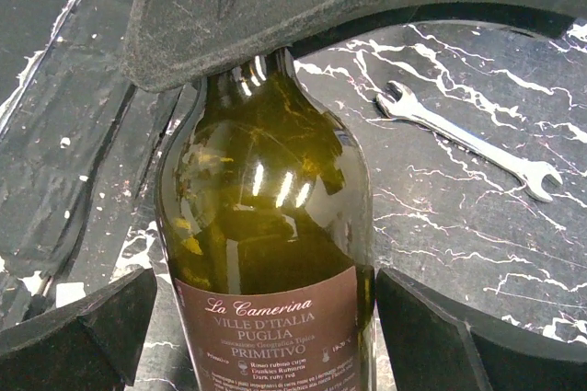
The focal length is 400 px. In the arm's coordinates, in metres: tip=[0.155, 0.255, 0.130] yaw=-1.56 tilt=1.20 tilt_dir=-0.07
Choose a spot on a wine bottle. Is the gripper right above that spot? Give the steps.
Wine bottle: at (264, 195)
Going straight down, the gripper lands at: (264, 275)
Offset right in the picture ≈ -0.009 m
Offset up in the picture ≈ 0.013 m
Picture right, in the arm's axes = (cos(yaw), sin(yaw)) = (cos(-1.56), sin(-1.56)) = (0.011, -1.000)
Picture up, in the arm's axes = (-sin(yaw), cos(yaw)) = (1.000, 0.011)
Move = offset right × picture right + offset up × picture up = -0.009 × (0.011, -1.000) + 0.013 × (1.000, 0.011) = (0.013, 0.009) m
Goal = tip + move = (0.155, 0.255) + (0.013, 0.009) = (0.168, 0.264) m
Distance to move = √(0.013² + 0.009²) = 0.016 m
Lined up (within 0.02 m)? 0.016 < 0.02, so yes
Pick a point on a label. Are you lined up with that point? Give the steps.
Label: at (272, 342)
Going straight down, the gripper lands at: (264, 275)
Offset right in the picture ≈ -0.002 m
Offset up in the picture ≈ -0.025 m
Picture right, in the arm's axes = (cos(yaw), sin(yaw)) = (cos(-1.56), sin(-1.56)) = (0.011, -1.000)
Picture up, in the arm's axes = (-sin(yaw), cos(yaw)) = (1.000, 0.011)
Move = offset right × picture right + offset up × picture up = -0.002 × (0.011, -1.000) + (-0.025) × (1.000, 0.011) = (-0.025, 0.002) m
Goal = tip + move = (0.155, 0.255) + (-0.025, 0.002) = (0.130, 0.257) m
Distance to move = √((-0.025)² + 0.002²) = 0.025 m
Lined up (within 0.02 m)? 0.025 ≥ 0.02, so no
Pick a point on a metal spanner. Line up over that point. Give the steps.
Metal spanner: at (402, 109)
Going straight down, the gripper lands at: (264, 275)
Offset right in the picture ≈ 0.138 m
Offset up in the picture ≈ 0.161 m
Picture right, in the arm's axes = (cos(yaw), sin(yaw)) = (cos(-1.56), sin(-1.56)) = (0.011, -1.000)
Picture up, in the arm's axes = (-sin(yaw), cos(yaw)) = (1.000, 0.011)
Move = offset right × picture right + offset up × picture up = 0.138 × (0.011, -1.000) + 0.161 × (1.000, 0.011) = (0.163, -0.136) m
Goal = tip + move = (0.155, 0.255) + (0.163, -0.136) = (0.318, 0.119) m
Distance to move = √(0.163² + (-0.136)²) = 0.212 m
Lined up already (within 0.02 m)? 0.212 ≥ 0.02, so no
